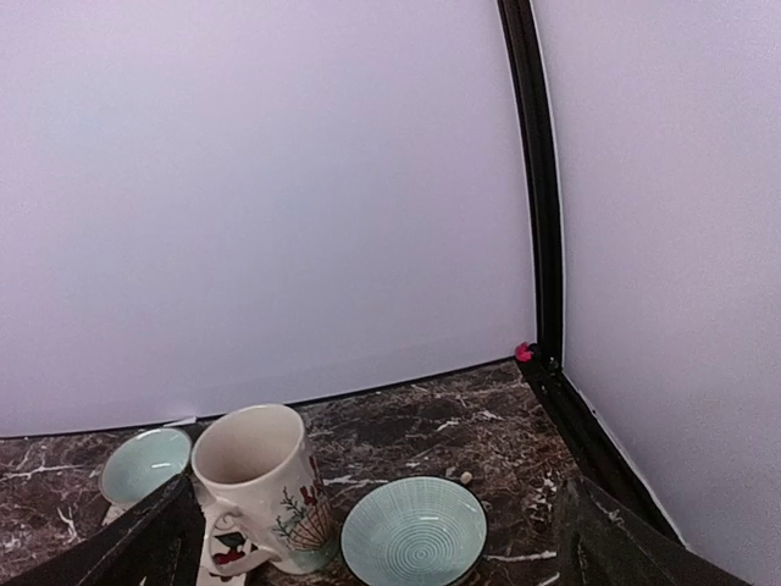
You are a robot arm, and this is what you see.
Operator: What's the forward offset of the mug at [253, 458] from the fingertips along the tool axis? Use metres. Digits only.
Robot: 0.170
Operator: Is the mug at [253, 458] sitting left or right of the fingertips?
Robot: left
